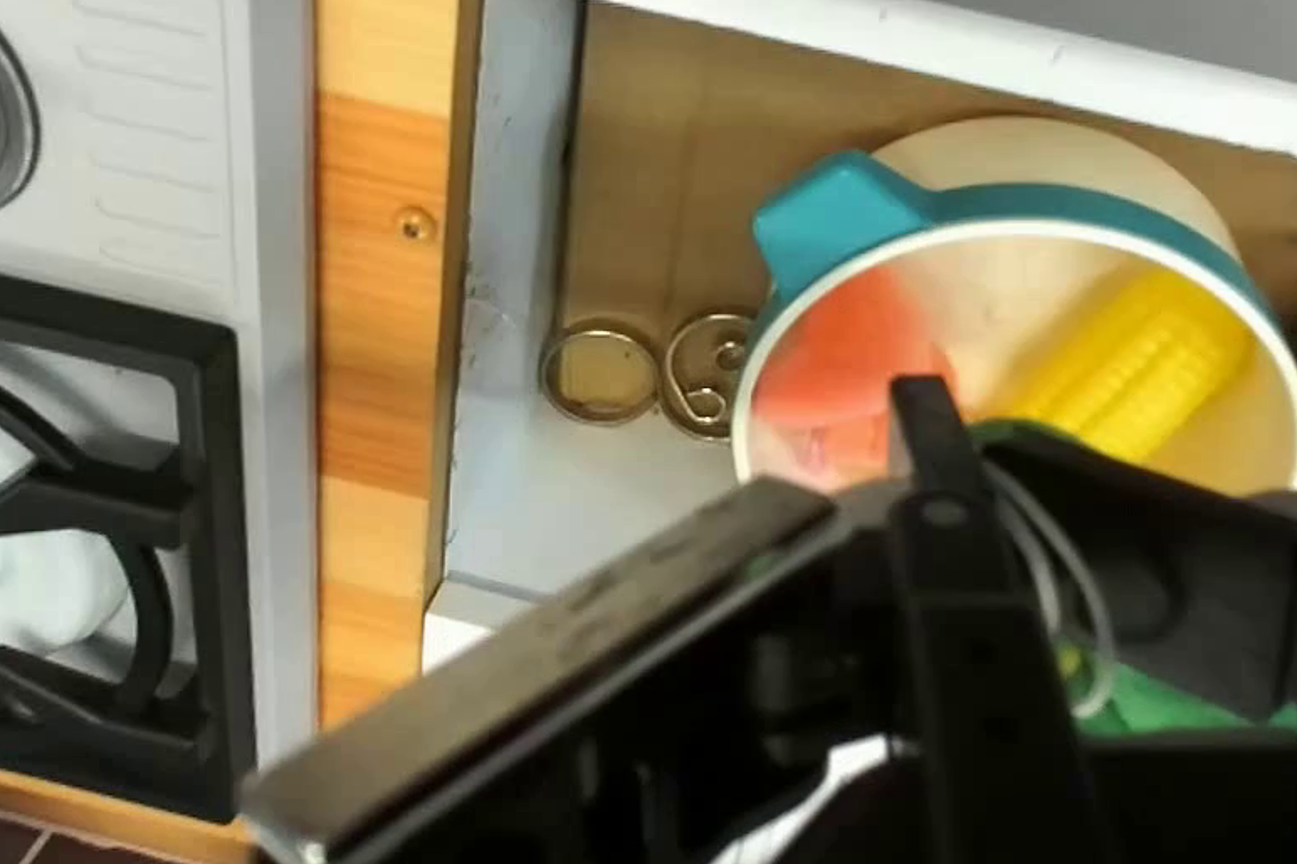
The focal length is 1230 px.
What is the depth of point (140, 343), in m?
0.23
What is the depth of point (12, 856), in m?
0.33
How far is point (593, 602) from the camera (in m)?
0.11
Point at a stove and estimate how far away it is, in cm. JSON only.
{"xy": [5, 81], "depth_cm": 20.9}
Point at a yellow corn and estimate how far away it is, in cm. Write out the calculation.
Location: (1141, 358)
Endpoints: (1071, 319), (1178, 430)
Size in pixels = sqrt((1178 - 1071)^2 + (430 - 319)^2) = 154 px
Actual size ≈ 3.8 cm
Distance from the camera = focal length * actual size / size in pixels = 1230 * 3.8 / 154 = 30.4 cm
